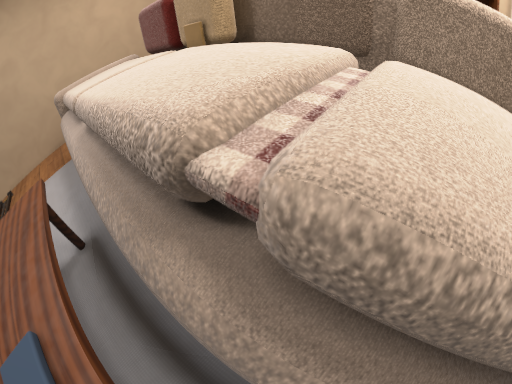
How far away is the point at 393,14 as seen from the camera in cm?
57.8

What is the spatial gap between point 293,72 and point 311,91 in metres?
0.051

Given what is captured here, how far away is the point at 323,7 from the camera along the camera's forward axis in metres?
0.736

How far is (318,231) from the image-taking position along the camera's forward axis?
0.460 ft

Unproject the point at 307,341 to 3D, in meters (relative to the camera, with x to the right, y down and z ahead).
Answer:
(0.058, 0.169, 0.194)

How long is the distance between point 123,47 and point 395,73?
10.499 ft

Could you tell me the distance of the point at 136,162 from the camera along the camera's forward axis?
0.295 m

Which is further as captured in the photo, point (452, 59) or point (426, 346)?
point (452, 59)

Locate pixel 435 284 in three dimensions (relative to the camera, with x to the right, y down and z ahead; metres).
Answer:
(0.118, 0.061, 0.095)

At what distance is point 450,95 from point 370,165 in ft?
1.282

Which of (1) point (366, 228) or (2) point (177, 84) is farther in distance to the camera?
(2) point (177, 84)

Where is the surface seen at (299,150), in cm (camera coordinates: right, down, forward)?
(3.6, -3.5, 17.3)

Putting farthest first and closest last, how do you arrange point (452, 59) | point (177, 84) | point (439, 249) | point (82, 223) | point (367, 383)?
point (82, 223)
point (452, 59)
point (177, 84)
point (367, 383)
point (439, 249)

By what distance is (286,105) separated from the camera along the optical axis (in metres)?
0.311

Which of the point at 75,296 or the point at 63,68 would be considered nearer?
the point at 75,296

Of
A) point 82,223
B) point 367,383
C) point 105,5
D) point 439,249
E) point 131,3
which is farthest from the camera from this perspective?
point 131,3

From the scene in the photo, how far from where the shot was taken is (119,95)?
383 millimetres

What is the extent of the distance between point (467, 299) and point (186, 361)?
71.3 centimetres

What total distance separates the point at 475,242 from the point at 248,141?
243 millimetres

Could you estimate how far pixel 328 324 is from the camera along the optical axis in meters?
0.199

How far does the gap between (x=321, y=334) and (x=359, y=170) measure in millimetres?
184

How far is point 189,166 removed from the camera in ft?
0.771

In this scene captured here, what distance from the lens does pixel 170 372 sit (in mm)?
460
